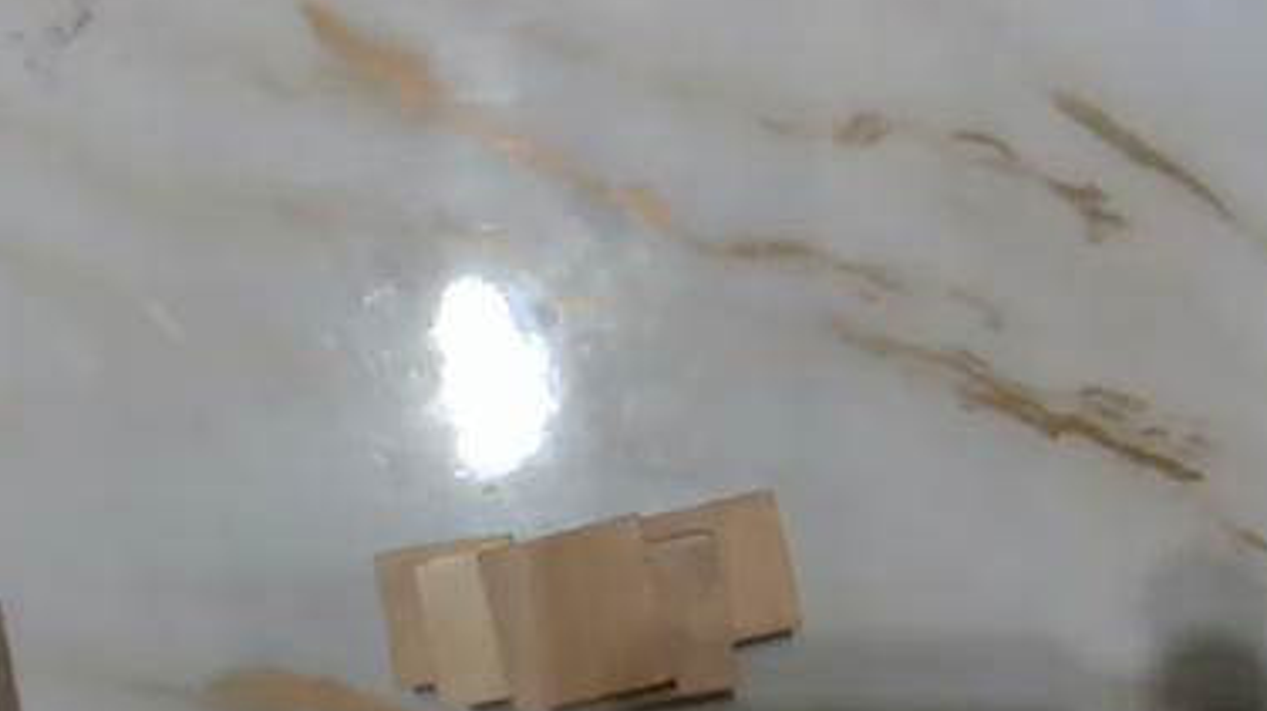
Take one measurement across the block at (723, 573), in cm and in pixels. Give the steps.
Real size ~ 2.9 cm
Edges: (708, 507), (739, 638)
Size in pixels = sqrt((739 - 708)**2 + (638 - 507)**2) = 135 px
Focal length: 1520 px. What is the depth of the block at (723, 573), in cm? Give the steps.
Depth = focal length * real size / size in pixels = 1520 * 2.9 / 135 = 32.7 cm
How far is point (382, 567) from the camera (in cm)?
34.1
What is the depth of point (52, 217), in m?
0.353
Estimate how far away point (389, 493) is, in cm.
35.3
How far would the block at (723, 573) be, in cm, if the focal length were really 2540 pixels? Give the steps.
Depth = focal length * real size / size in pixels = 2540 * 2.9 / 135 = 54.6 cm
